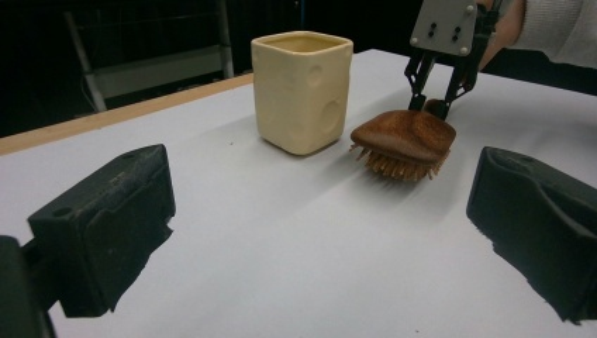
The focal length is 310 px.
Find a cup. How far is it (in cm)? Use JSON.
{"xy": [302, 59], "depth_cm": 26.6}
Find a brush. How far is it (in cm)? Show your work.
Location: (404, 138)
Edges: (350, 138), (448, 149)
Size in pixels = √((448 − 350)² + (149 − 138)²) = 99 px
Real size ≈ 8.5 cm
Depth = focal length × real size / size in pixels = 310 × 8.5 / 99 = 26.6 cm
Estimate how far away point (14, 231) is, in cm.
23.6
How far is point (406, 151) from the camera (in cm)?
25.6
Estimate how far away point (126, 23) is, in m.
1.67
